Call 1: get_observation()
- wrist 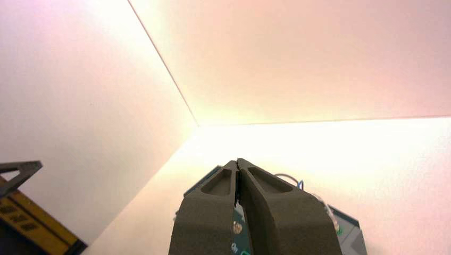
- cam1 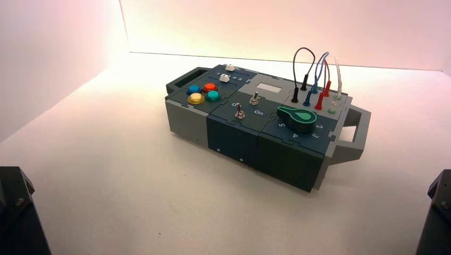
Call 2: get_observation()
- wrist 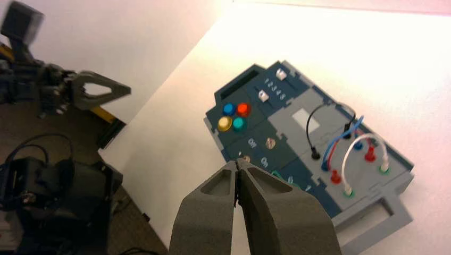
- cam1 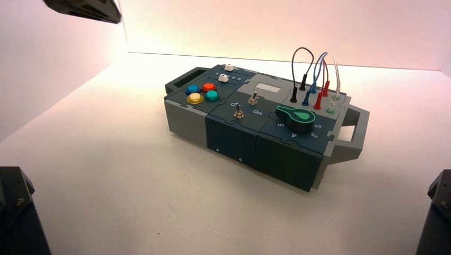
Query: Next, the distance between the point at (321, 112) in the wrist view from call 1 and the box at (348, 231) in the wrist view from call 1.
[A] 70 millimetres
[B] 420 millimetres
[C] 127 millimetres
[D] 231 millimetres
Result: [B] 420 millimetres
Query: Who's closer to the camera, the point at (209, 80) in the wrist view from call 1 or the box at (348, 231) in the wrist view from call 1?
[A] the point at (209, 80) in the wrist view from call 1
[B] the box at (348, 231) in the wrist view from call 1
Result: [B] the box at (348, 231) in the wrist view from call 1
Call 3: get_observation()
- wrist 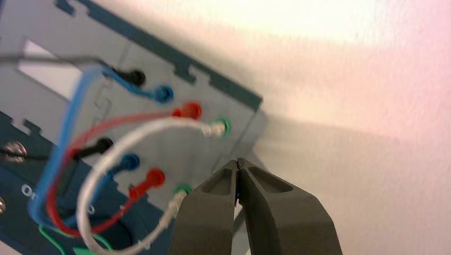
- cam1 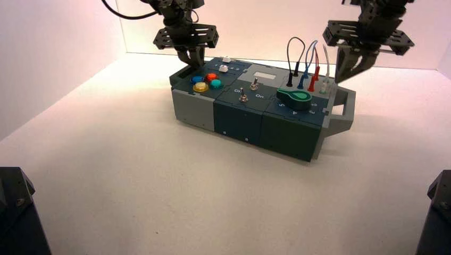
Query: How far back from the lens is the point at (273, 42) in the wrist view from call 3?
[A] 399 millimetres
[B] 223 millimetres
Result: [B] 223 millimetres
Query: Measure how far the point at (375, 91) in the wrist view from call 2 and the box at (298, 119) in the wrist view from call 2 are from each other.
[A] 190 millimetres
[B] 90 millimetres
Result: [A] 190 millimetres
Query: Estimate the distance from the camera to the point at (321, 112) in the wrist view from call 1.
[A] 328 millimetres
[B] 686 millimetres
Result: [B] 686 millimetres
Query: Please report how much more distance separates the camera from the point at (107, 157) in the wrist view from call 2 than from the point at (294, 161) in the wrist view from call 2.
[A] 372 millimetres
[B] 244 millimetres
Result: [A] 372 millimetres
